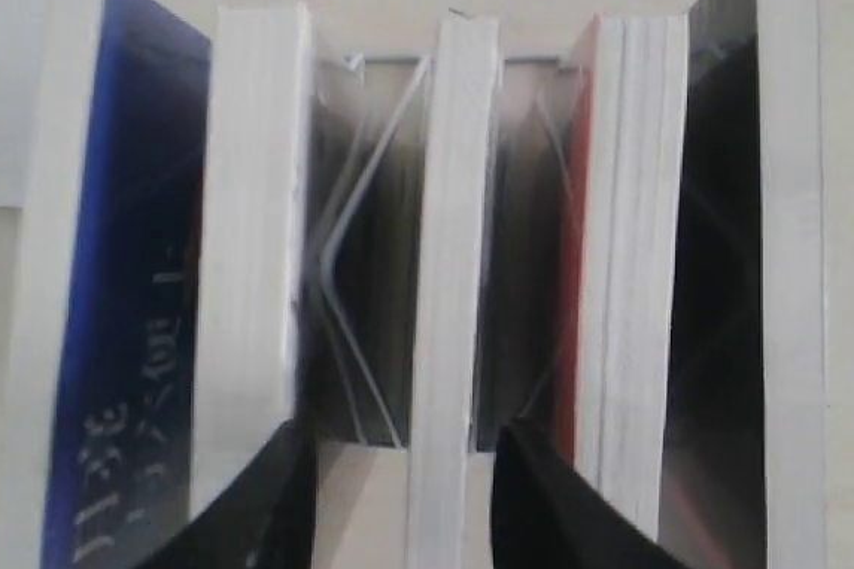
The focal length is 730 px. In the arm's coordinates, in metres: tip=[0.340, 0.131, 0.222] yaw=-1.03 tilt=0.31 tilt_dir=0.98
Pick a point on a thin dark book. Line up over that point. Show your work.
Thin dark book: pixel (444, 250)
Where the gripper would land: (419, 440)
Error right in the picture ≈ 0.004 m
Error up in the picture ≈ 0.036 m
Picture right, in the arm's axes = (cos(yaw), sin(yaw)) = (cos(-1.03), sin(-1.03)) = (0.515, -0.857)
Picture up, in the arm's axes = (-sin(yaw), cos(yaw)) = (0.857, 0.515)
Move = error right × picture right + error up × picture up = 0.004 × (0.515, -0.857) + 0.036 × (0.857, 0.515) = (0.033, 0.015) m
Goal = tip + move = (0.340, 0.131) + (0.033, 0.015) = (0.373, 0.146) m
Length of the move = √(0.033² + 0.015²) = 0.036 m
Lined up before the move (within 0.02 m)? 0.036 ≥ 0.02, so no
